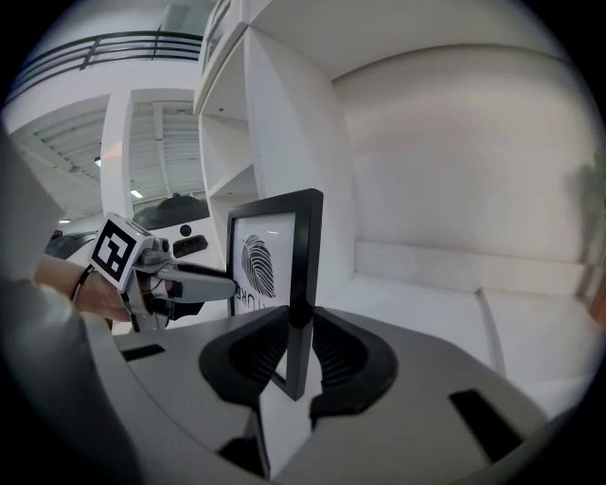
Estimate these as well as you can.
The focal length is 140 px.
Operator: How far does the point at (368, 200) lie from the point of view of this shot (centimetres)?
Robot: Maybe 30.3 cm.
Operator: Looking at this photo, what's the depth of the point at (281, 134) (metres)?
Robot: Depth: 0.157 m.
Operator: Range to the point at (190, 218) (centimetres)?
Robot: Roughly 57.3 cm.
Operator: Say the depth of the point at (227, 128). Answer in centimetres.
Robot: It's about 32.6 cm away.
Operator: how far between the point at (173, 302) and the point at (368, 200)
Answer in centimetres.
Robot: ~39.7 cm
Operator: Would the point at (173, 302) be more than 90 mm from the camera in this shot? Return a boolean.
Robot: true
